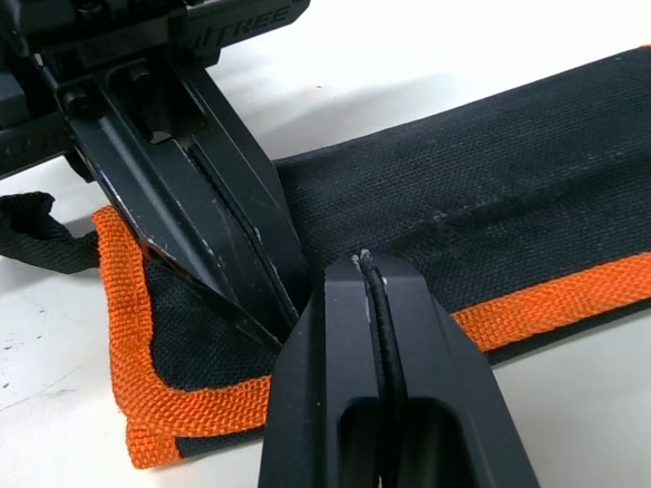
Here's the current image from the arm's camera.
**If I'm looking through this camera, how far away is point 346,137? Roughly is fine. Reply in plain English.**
Around 15 centimetres.

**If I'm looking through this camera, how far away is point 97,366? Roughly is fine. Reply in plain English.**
Around 11 centimetres.

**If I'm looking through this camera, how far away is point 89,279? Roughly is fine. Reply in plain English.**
Around 13 centimetres.

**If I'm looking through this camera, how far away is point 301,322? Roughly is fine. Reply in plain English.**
Around 7 centimetres.

